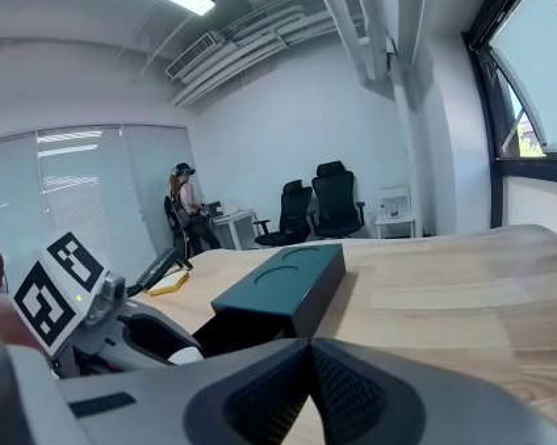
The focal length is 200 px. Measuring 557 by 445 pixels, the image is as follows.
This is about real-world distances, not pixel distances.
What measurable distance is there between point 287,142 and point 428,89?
1.80 metres

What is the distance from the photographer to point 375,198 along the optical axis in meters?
2.26

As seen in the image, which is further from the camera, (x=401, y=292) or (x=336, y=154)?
(x=336, y=154)

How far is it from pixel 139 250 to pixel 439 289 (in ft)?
9.98

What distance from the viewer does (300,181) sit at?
2.50m

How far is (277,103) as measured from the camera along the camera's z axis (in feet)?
8.39

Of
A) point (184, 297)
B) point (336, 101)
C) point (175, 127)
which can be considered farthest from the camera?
point (175, 127)

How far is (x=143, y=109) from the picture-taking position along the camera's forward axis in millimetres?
2538

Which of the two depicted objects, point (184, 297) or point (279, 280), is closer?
point (279, 280)

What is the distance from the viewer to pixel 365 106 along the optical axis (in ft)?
6.78

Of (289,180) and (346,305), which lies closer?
(346,305)

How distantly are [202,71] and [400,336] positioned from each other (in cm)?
337.1

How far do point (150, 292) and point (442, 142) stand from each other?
188.4cm

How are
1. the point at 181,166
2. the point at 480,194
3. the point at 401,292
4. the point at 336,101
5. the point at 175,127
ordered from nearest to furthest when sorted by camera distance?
the point at 401,292
the point at 480,194
the point at 336,101
the point at 181,166
the point at 175,127

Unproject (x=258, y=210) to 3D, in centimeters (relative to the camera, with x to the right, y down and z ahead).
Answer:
(-31.7, -18.4, 310.6)

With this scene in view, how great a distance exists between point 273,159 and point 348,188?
1.14 meters

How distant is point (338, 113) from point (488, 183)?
184.9 cm

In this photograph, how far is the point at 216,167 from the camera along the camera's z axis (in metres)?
3.27

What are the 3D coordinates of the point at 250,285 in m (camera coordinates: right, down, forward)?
(-0.049, 0.105, 0.324)

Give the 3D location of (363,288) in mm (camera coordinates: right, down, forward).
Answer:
(157, 123, 335)

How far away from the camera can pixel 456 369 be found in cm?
12.0

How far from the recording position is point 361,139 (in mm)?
2179

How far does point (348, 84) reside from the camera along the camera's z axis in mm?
2089
